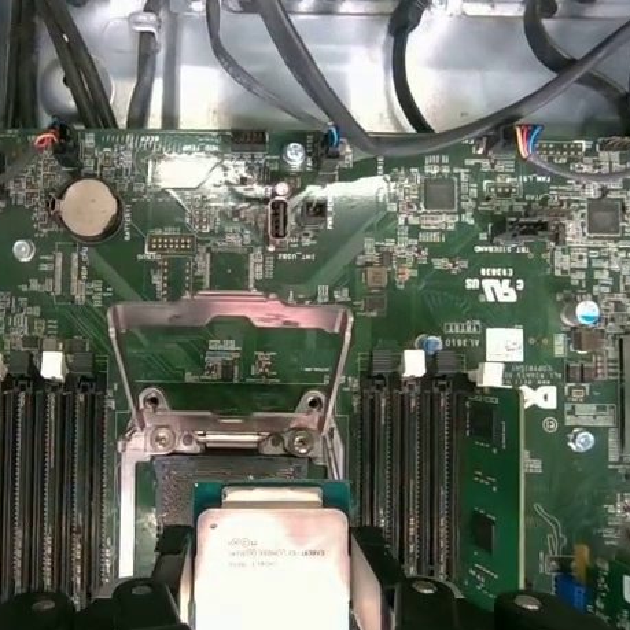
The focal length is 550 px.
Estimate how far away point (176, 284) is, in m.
0.190
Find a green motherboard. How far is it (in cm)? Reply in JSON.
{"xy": [493, 459], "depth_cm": 16.6}
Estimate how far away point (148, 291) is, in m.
0.190
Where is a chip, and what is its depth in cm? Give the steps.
Location: (605, 212)
Opposite edges: (605, 199), (605, 235)
Size in pixels = 235 - 199 = 36 px
True size ≈ 1.3 cm
Distance from the camera = focal length * true size / size in pixels = 550 * 1.3 / 36 = 19.9 cm
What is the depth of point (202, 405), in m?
0.187
